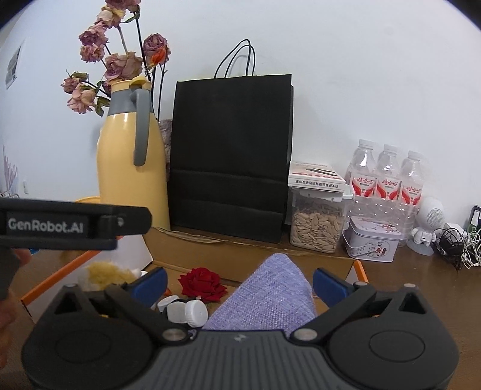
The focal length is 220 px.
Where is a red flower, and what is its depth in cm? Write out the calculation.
Pixel: (203, 283)
Edges: (180, 276), (227, 293)
Size in pixels = √((227 − 180)² + (293 − 276)²) = 50 px
Real size ≈ 6.5 cm
Distance = focal length × real size ÷ size in pixels = 220 × 6.5 ÷ 50 = 28.6 cm
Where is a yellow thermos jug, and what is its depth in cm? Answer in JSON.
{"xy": [131, 152], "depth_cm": 32.8}
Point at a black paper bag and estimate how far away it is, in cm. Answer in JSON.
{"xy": [233, 126], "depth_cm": 40.7}
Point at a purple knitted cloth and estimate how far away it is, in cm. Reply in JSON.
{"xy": [274, 298], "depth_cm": 16.3}
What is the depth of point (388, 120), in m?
0.399
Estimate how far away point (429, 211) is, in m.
0.376
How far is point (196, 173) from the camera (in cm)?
45.9
